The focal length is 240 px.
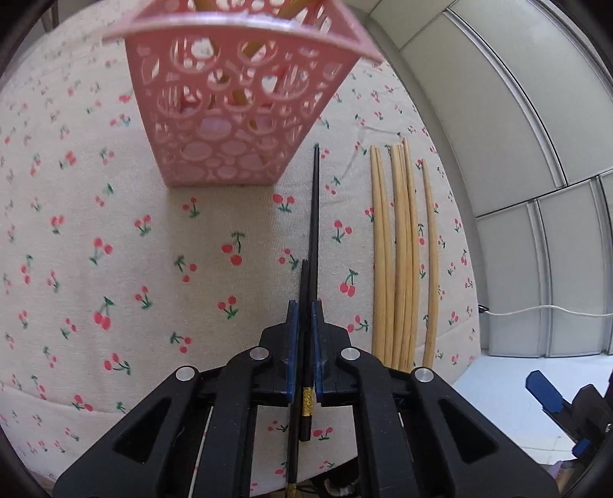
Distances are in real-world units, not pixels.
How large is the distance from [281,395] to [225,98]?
0.313 ft

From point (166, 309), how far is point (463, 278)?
0.841 feet

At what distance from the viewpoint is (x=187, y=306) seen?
4.33 inches

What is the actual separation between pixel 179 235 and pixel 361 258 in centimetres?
11.5

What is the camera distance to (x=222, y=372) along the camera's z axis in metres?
0.067

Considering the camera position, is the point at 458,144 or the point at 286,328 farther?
the point at 458,144

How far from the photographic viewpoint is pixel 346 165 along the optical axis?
167 mm

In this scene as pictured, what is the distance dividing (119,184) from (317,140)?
138 millimetres

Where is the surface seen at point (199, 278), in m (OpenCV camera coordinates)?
(-0.057, 0.015, 0.115)

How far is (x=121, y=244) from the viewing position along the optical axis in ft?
0.327

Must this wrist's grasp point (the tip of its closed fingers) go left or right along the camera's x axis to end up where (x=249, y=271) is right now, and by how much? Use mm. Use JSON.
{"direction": "left", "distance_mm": 31}

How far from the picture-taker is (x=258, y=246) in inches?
5.16

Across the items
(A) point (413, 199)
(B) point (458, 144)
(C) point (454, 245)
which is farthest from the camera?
(B) point (458, 144)

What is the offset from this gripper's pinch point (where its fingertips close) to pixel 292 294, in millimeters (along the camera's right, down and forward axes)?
(-8, -10, 3)

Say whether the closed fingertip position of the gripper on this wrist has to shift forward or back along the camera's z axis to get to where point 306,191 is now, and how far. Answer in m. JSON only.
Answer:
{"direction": "forward", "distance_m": 0.019}

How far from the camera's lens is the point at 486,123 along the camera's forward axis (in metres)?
0.453

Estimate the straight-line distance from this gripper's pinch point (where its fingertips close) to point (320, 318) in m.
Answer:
0.029

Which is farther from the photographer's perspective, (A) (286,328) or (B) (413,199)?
(B) (413,199)

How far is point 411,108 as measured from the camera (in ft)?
0.758

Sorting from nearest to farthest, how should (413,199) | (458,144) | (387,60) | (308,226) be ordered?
(308,226), (413,199), (458,144), (387,60)

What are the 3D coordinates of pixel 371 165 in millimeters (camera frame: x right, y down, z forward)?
(52, -68, 177)

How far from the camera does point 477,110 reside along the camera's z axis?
1.525ft

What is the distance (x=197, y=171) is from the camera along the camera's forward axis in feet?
0.343

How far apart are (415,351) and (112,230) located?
227mm

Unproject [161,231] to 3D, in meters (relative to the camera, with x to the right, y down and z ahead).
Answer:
(-0.079, -0.010, 0.111)

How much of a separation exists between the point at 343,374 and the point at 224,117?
0.099 meters
